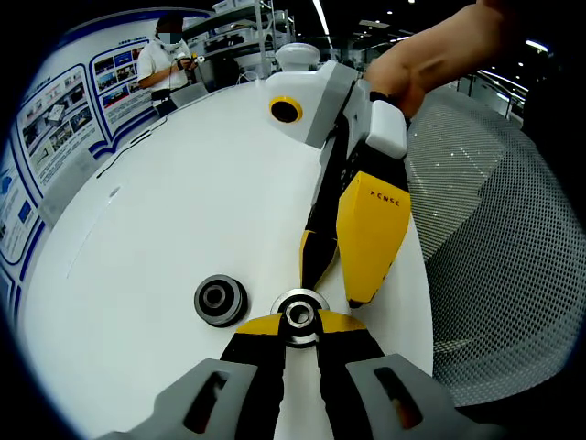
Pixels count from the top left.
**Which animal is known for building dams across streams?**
The beaver

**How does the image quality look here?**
It is a brightly lit fisheye view with strong curved distortion, dark corners and a slightly soft background.

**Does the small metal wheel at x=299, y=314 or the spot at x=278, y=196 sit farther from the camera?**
The spot at x=278, y=196

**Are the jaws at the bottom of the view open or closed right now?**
Closed around a round part

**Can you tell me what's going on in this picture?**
Two grippers with yellow-and-black tips meet at a round metal part on a white table, with a dark ring-shaped part beside it and a person standing in the background.

